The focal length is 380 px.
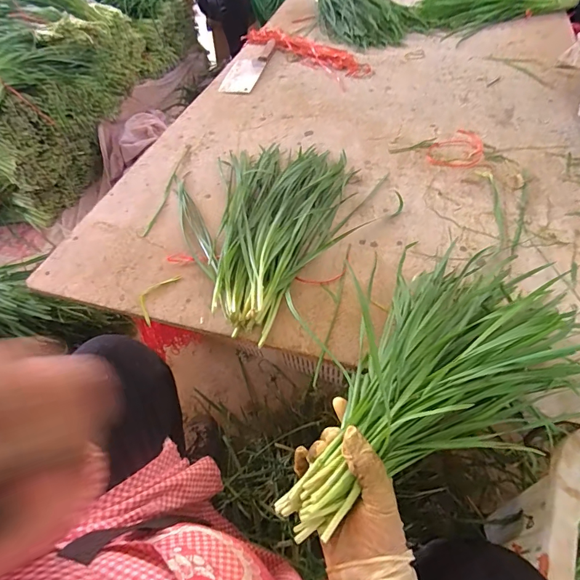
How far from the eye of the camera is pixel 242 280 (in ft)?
1.791

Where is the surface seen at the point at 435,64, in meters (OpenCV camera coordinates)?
(0.378, -0.588, 1.003)

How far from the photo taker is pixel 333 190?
2.277 ft

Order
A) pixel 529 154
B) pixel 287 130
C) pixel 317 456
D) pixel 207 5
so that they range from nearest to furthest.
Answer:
1. pixel 317 456
2. pixel 529 154
3. pixel 287 130
4. pixel 207 5

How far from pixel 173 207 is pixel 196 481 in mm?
452

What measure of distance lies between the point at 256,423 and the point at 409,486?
31.8 cm

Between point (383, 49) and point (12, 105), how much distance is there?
102.9 centimetres

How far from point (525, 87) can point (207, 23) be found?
144.3cm

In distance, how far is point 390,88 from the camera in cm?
93.6

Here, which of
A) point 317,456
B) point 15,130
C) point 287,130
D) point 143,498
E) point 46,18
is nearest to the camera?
point 317,456

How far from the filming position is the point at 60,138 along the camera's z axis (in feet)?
3.935

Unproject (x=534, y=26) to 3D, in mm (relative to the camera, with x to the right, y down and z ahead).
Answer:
(685, -736, 1076)

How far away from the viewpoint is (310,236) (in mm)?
612

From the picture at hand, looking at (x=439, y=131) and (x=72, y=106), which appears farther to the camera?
(x=72, y=106)

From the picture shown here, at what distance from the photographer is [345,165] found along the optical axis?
2.449 ft

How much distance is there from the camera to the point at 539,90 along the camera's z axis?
2.846 feet

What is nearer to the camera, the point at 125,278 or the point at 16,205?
the point at 125,278

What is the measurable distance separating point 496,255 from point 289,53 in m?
0.852

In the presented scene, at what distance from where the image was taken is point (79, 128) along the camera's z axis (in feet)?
4.118

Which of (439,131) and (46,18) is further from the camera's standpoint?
(46,18)

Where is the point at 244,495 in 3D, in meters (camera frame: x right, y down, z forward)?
(-0.083, 0.377, 0.704)

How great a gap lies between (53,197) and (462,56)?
1283 millimetres

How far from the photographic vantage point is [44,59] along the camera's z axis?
3.622ft
